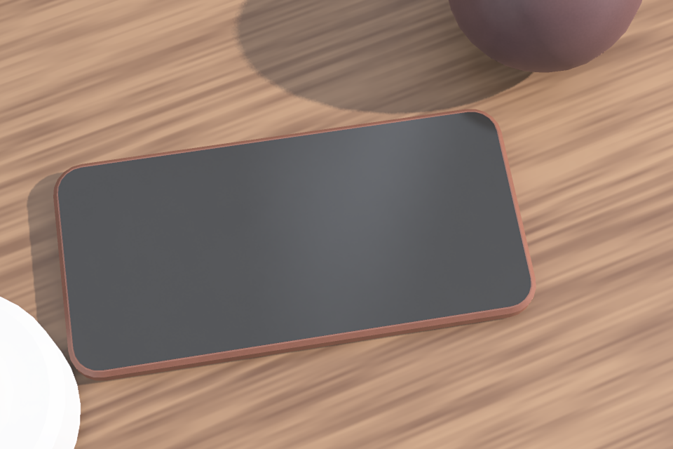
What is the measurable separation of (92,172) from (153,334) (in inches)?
2.48

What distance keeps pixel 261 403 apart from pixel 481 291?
0.083 m

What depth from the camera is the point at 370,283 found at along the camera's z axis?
16.58 inches

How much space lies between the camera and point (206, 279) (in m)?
0.420

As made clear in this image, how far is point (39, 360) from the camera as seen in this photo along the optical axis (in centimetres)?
38.2

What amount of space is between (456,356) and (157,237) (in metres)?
0.110

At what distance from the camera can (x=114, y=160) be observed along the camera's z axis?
0.435 metres

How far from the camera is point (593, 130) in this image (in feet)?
1.481

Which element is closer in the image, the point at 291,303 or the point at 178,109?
the point at 291,303

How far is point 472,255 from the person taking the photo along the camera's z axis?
1.396 ft

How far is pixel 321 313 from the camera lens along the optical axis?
417 mm

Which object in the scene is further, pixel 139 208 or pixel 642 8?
pixel 642 8

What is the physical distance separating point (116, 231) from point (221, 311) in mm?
46

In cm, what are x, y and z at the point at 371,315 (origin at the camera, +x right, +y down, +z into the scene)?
(1.2, 3.1, 41.7)

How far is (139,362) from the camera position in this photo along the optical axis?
1.345 ft

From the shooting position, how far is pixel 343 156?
43.7 centimetres

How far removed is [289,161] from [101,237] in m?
0.070

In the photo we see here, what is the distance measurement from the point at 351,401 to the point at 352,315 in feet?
0.095

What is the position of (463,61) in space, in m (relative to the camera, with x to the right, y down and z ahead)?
(0.047, -0.061, 0.460)

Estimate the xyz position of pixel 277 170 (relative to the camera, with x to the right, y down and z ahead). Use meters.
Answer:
(-0.021, -0.019, 0.434)
